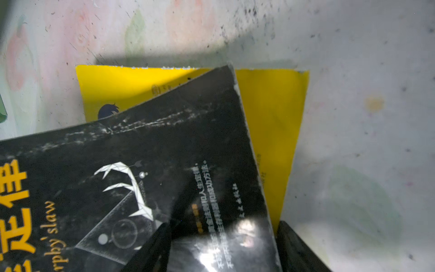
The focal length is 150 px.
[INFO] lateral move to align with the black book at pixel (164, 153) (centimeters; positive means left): +3
